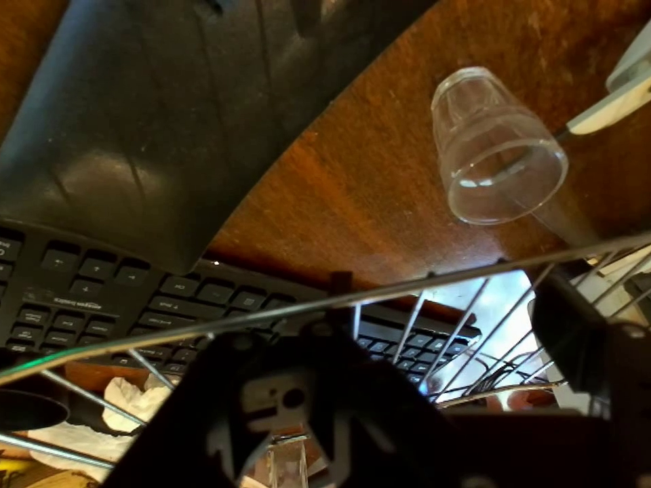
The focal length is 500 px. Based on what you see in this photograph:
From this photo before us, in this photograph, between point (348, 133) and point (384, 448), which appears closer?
point (384, 448)

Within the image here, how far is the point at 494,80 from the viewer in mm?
236

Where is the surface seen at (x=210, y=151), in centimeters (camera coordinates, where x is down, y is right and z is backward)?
(-4.4, -5.5, -24.2)

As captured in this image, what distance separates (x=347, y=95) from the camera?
0.244 metres

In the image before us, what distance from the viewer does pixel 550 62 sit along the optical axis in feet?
0.795

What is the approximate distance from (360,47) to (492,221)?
3.95 inches

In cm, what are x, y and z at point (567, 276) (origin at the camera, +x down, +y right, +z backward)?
(2.5, 19.2, -38.4)

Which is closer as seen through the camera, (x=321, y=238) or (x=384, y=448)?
(x=384, y=448)

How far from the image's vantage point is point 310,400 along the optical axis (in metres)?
0.119

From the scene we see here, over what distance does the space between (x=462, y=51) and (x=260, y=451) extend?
0.198 m

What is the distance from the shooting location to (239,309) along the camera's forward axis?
355mm

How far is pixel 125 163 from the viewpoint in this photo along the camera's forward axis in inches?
9.42

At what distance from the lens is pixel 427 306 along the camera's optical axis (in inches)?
16.86

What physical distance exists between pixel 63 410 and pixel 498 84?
383 millimetres

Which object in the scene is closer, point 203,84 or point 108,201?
point 203,84

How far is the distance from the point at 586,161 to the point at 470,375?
319mm

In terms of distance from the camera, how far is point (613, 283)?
1.192 ft

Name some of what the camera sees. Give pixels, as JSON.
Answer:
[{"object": "clear glass", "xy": [490, 149]}]
